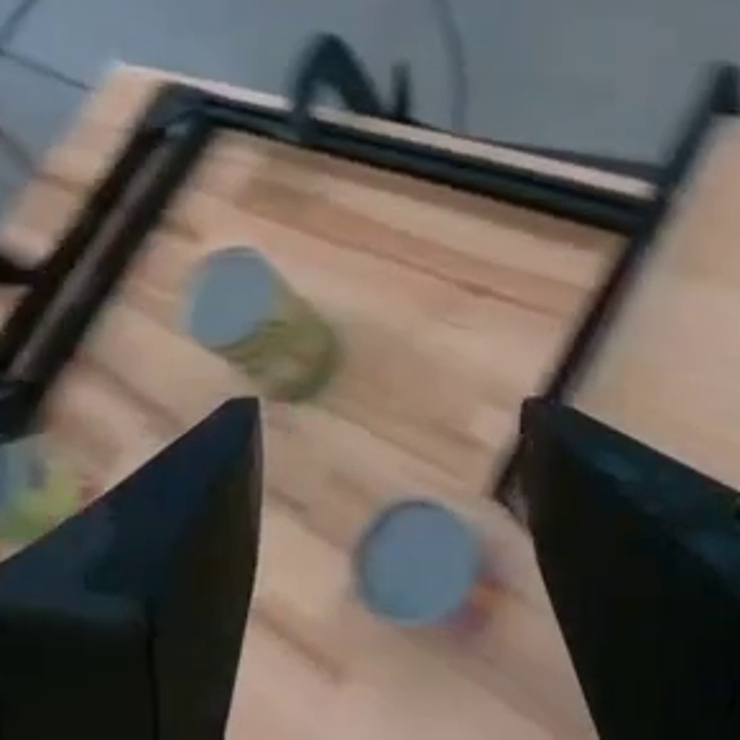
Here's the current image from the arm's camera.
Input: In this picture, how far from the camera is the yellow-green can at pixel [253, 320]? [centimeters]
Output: 48.9 centimetres
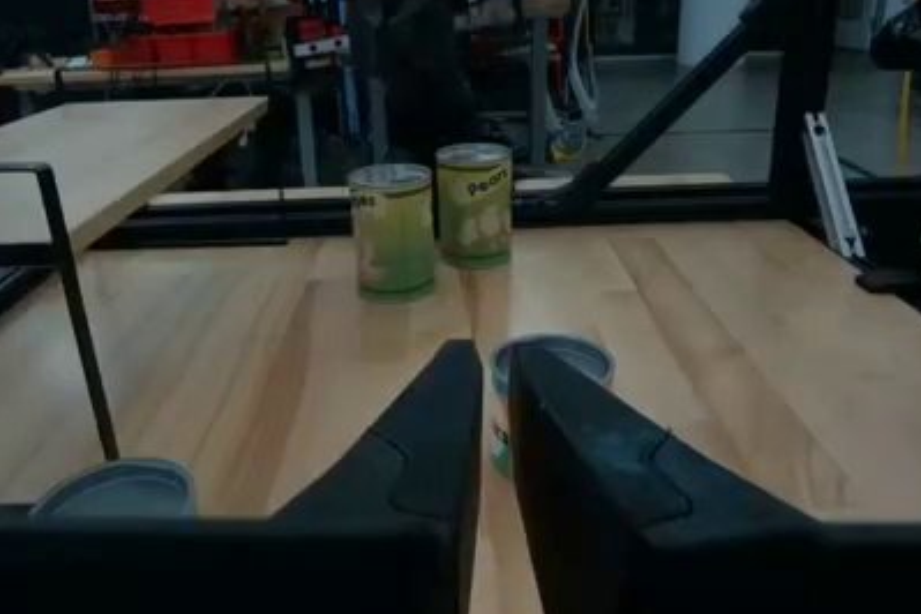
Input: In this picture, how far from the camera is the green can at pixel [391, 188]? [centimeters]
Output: 58.6 centimetres
